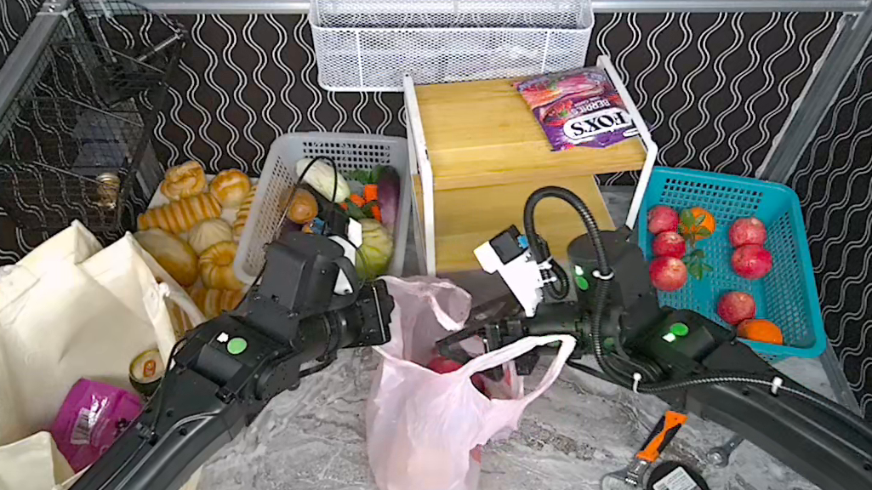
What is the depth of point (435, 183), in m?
0.772
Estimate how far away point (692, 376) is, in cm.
53.8
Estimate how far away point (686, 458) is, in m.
0.901
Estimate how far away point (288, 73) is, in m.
1.088
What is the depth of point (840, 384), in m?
1.034
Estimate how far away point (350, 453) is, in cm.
90.4
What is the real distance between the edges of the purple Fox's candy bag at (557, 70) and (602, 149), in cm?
13.3
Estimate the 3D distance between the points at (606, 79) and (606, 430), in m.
0.500
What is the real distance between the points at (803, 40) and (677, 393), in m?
0.766
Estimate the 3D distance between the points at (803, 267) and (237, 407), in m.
0.886
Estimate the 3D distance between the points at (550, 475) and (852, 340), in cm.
54.7
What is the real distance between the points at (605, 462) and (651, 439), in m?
0.074
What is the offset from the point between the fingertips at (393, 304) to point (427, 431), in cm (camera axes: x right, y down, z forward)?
4.1, 13.6, -6.1
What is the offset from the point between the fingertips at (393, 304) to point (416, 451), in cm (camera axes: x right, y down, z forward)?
2.9, 16.1, -5.1
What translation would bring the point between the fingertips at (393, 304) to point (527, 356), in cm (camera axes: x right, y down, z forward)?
13.7, 3.9, -15.0
